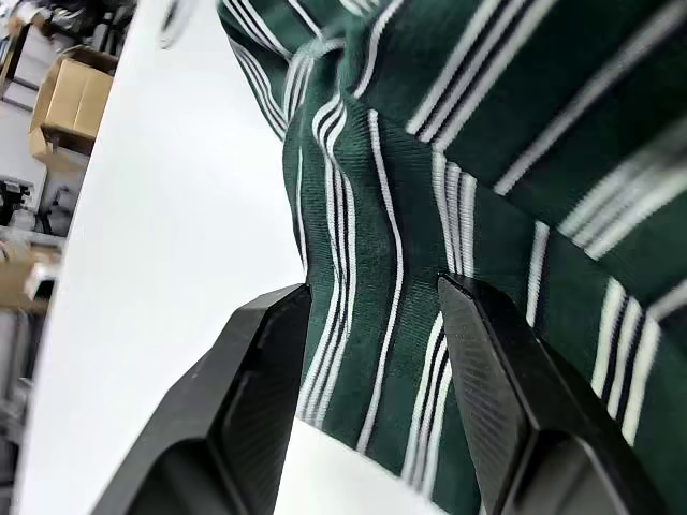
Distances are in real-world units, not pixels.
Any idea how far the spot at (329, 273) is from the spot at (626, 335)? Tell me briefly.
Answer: It's about 8.4 cm.
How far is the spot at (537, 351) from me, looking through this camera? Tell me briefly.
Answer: Somewhere near 6.1 cm.
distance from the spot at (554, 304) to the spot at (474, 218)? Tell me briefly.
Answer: 3.2 cm or so.
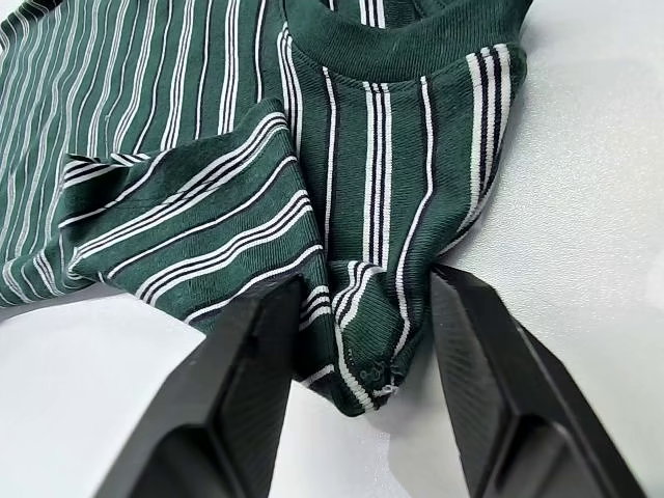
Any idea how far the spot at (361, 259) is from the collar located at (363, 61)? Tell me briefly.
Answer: It's about 7.0 cm.
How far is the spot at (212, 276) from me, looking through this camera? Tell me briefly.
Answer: Somewhere near 11.9 cm.
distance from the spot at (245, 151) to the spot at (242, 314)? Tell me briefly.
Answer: 8.1 cm or so.
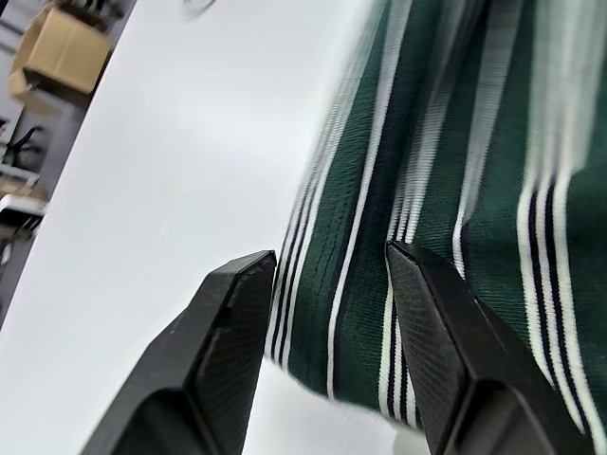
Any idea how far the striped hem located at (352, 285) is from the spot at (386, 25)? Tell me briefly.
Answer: It's about 9.4 cm.
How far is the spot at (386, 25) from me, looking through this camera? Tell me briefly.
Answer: Somewhere near 10.4 cm.
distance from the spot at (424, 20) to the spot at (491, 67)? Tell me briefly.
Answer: 2.9 cm or so.
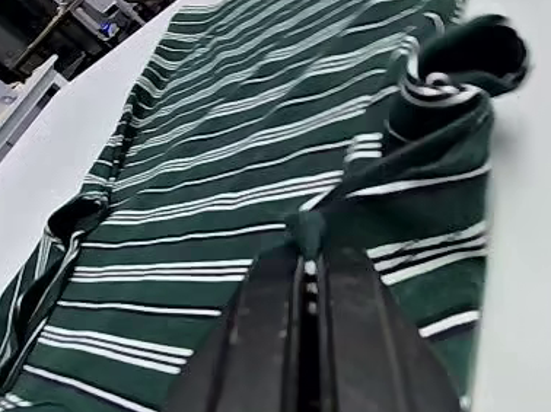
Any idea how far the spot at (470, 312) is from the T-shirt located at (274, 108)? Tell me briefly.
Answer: It's about 18.3 cm.
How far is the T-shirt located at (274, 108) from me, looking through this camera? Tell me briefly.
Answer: Somewhere near 26.9 cm.
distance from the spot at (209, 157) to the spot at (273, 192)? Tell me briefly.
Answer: 9.3 cm or so.
